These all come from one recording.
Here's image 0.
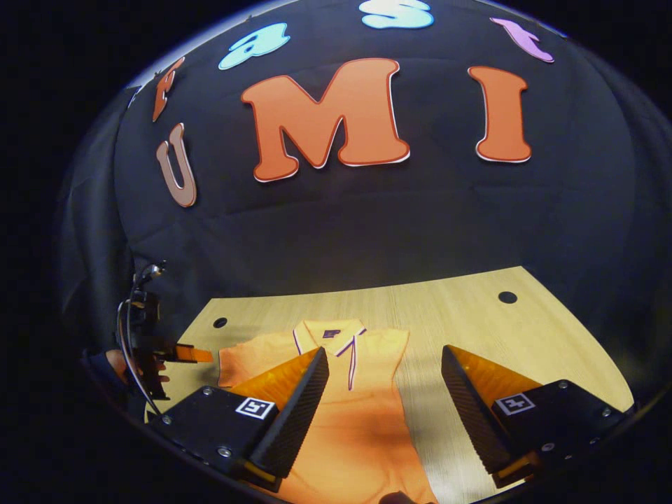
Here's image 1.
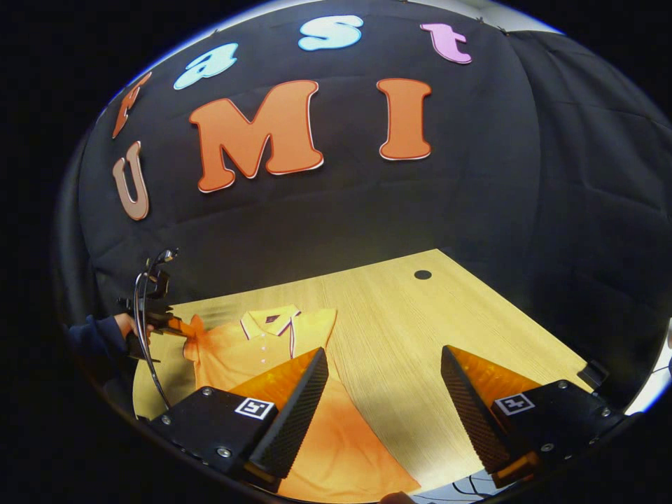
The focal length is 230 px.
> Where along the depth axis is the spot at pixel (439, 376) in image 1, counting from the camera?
roughly 0.302 meters
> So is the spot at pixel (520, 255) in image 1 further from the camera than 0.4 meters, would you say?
yes
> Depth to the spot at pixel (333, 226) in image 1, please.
roughly 0.640 meters
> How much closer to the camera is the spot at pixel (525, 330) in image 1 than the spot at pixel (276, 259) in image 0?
0.294 meters
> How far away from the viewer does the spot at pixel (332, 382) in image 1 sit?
roughly 0.340 meters
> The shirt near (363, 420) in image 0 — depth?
roughly 0.253 meters
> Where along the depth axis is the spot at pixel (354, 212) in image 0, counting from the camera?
roughly 0.500 meters
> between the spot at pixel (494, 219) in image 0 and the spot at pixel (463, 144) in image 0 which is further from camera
the spot at pixel (494, 219) in image 0
